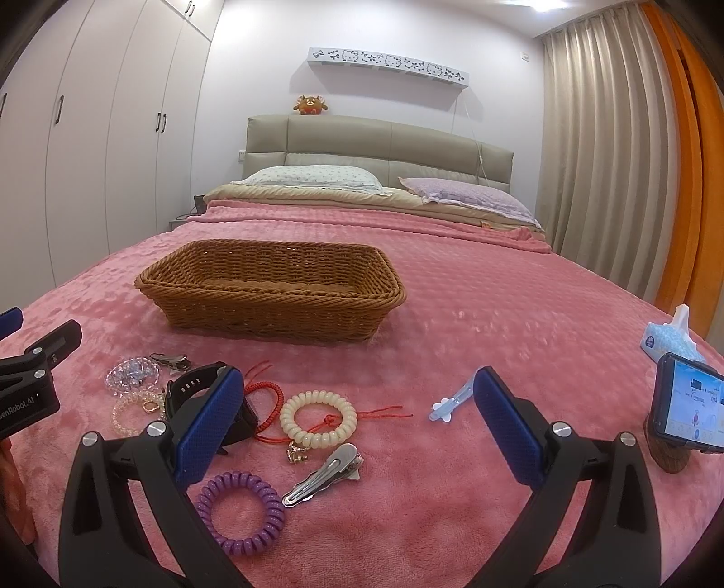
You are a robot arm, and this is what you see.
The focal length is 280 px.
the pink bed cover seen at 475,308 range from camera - 40 cm
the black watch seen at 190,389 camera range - 17 cm
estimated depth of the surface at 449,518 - 11 cm
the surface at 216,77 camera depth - 143 cm
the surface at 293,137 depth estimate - 155 cm
